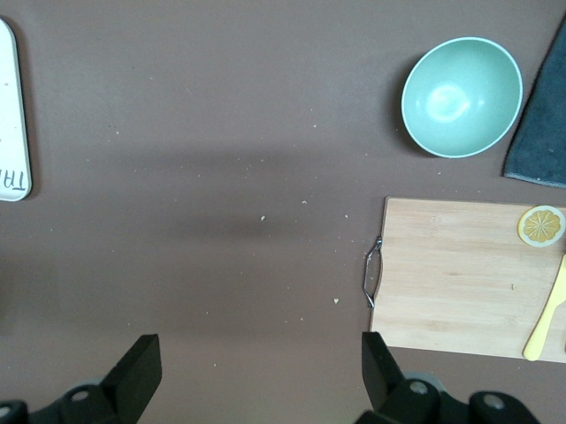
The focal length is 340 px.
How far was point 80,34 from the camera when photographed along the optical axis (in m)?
0.467

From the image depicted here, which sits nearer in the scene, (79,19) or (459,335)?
(79,19)

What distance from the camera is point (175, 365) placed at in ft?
1.958

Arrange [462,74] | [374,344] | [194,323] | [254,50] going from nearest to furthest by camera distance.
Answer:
[374,344]
[462,74]
[254,50]
[194,323]

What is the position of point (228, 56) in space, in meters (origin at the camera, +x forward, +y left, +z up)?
(0.455, 0.075, 0.210)

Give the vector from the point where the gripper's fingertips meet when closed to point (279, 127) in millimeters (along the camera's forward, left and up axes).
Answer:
(309, -2, 178)

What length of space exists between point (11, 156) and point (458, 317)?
28.37 inches

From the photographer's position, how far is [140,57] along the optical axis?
46.7 cm

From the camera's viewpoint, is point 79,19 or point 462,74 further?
point 79,19

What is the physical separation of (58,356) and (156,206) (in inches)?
14.27

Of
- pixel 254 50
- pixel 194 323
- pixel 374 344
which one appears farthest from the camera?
pixel 194 323

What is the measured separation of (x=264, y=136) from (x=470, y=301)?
383mm

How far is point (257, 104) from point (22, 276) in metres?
0.499

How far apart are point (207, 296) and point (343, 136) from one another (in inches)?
12.90

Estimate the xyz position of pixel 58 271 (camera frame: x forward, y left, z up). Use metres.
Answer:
(0.572, 0.381, -0.098)

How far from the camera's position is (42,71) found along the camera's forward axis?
0.486m

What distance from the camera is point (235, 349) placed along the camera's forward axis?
1.888 feet

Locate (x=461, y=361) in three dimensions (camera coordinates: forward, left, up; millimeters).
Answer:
(531, -276, -233)

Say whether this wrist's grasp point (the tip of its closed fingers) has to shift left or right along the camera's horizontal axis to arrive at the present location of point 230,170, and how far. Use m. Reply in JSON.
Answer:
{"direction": "left", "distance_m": 0.068}

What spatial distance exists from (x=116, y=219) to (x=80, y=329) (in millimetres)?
228

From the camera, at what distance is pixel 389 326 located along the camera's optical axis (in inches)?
20.60

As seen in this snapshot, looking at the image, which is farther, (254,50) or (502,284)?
(502,284)

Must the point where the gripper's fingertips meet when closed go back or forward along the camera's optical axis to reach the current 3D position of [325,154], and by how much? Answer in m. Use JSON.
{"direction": "forward", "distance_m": 0.312}

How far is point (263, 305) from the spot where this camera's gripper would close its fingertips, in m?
0.394

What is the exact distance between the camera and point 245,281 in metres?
0.540

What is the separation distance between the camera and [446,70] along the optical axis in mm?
416

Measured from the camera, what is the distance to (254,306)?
0.550 meters
